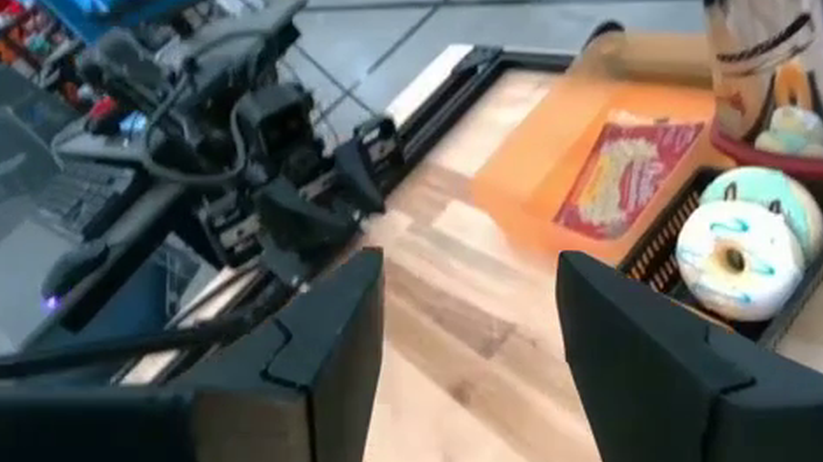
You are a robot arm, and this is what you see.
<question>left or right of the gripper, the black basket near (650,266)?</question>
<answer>right</answer>
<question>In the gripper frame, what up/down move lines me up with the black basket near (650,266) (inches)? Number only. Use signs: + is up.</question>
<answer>-6.4</answer>
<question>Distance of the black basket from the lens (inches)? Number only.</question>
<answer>17.2</answer>
